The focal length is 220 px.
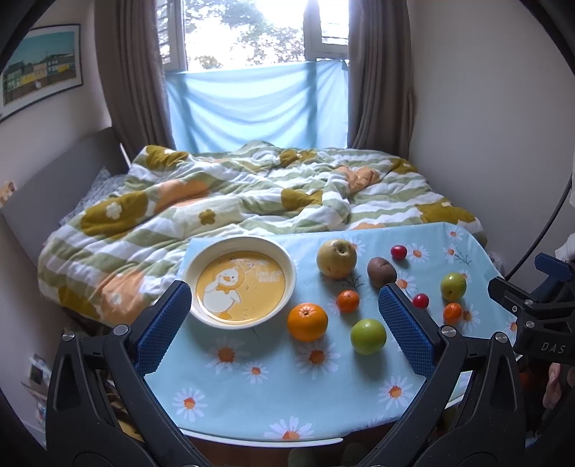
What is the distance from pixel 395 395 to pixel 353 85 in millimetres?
1527

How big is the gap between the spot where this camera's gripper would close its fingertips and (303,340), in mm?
201

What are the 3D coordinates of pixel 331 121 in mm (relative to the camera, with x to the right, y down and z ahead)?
(338, -728, 1507)

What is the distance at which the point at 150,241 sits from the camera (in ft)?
2.361

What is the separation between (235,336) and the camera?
0.302 metres

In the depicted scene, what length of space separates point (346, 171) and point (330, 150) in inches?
14.81

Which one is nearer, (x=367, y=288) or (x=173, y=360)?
(x=173, y=360)

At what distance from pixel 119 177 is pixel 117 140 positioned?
400 millimetres

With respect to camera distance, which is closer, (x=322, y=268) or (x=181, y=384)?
(x=181, y=384)

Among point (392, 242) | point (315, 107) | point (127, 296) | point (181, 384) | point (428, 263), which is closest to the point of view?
point (181, 384)

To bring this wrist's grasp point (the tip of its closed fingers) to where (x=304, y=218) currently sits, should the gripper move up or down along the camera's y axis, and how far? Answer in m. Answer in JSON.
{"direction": "up", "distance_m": 0.037}

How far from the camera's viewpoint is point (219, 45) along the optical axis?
44.90 inches

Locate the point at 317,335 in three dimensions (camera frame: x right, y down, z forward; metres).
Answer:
(0.043, 0.159, 0.273)

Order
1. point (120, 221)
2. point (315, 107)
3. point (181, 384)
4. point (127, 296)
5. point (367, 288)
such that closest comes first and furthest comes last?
1. point (181, 384)
2. point (367, 288)
3. point (127, 296)
4. point (120, 221)
5. point (315, 107)

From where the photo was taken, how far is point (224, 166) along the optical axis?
101.2 cm

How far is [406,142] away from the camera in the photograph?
132.6 cm

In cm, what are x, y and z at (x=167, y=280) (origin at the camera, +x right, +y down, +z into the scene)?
(-35.9, 18.3, 58.3)

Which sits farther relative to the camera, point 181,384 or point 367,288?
point 367,288

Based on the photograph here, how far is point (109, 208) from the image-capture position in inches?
27.82

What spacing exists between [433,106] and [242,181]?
117.2 centimetres

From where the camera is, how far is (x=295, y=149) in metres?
1.398

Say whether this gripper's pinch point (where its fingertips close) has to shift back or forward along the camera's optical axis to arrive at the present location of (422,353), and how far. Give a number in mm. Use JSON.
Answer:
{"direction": "back", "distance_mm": 69}

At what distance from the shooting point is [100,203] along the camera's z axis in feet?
2.322

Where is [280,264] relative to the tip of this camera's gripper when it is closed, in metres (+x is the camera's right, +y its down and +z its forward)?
(-0.011, 0.048, 0.271)

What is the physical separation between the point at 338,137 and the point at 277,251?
142.6 centimetres

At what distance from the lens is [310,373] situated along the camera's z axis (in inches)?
9.92

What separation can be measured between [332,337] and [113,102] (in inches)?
69.17
